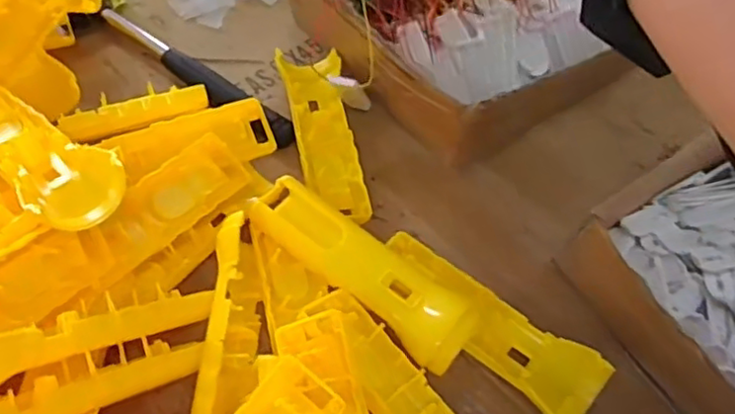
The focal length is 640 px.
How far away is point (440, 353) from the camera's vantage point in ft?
1.272

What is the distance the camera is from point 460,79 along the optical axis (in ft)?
1.557

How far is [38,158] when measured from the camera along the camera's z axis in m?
0.383

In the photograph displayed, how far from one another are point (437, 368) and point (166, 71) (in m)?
0.333

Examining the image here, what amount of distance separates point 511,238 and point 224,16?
0.323 metres

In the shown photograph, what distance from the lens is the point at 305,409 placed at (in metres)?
0.318

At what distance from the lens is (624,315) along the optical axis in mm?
398

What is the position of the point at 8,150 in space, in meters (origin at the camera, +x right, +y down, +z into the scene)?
(-0.209, -0.033, 0.376)

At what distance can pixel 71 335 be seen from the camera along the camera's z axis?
31.1 cm

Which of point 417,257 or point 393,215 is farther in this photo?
point 393,215

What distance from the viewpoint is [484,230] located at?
0.467 m

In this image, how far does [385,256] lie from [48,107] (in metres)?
0.271

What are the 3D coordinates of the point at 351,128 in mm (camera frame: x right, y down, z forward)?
(-13, -61, 502)

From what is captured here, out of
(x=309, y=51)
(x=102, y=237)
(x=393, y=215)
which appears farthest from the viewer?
(x=309, y=51)

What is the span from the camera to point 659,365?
15.37 inches

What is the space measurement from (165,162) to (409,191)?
0.175 metres

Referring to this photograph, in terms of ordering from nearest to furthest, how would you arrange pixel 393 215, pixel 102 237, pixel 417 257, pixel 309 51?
pixel 102 237 → pixel 417 257 → pixel 393 215 → pixel 309 51

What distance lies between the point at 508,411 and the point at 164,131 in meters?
0.293

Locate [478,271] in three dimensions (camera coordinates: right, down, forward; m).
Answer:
(0.078, 0.045, 0.452)

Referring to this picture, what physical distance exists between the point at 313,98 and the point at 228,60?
9.5cm

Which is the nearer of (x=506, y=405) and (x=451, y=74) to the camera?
(x=506, y=405)

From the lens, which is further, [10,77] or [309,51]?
[309,51]

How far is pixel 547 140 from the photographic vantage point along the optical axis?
1.676 ft
